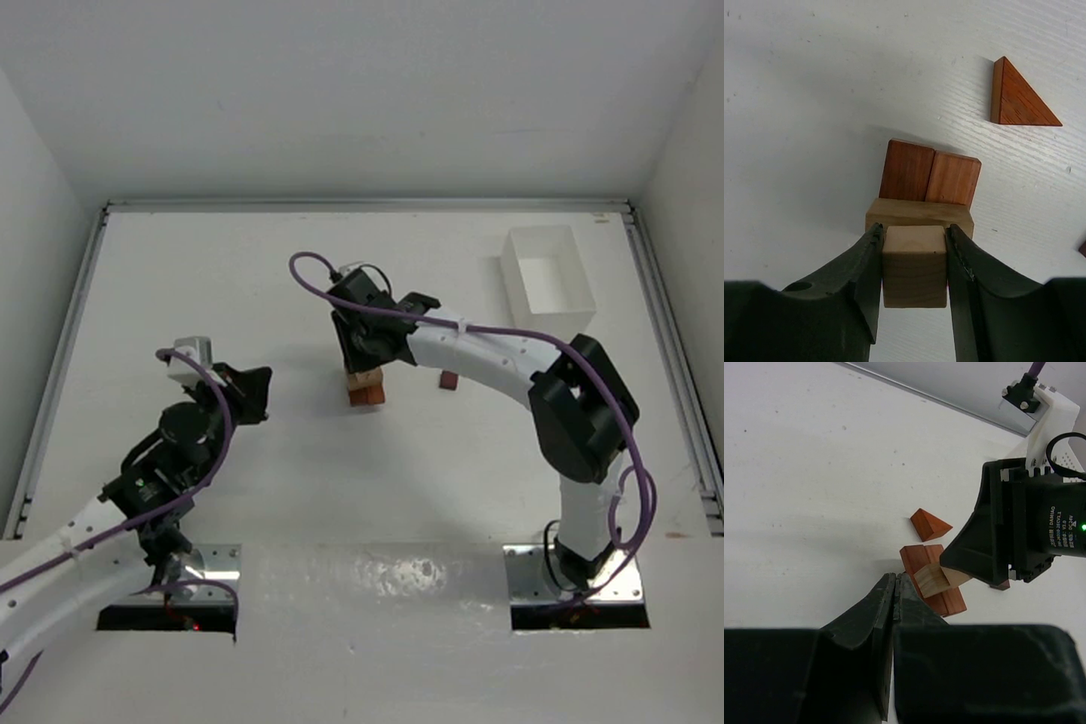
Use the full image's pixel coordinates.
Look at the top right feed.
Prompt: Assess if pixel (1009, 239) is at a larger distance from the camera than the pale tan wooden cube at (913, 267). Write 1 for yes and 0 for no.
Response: 1

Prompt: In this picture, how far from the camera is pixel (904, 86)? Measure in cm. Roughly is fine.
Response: 21 centimetres.

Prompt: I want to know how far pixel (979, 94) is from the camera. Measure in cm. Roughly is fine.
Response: 21 centimetres.

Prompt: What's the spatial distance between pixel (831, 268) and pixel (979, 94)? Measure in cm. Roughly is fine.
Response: 17 centimetres.

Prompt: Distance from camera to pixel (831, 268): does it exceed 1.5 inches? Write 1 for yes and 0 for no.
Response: 1

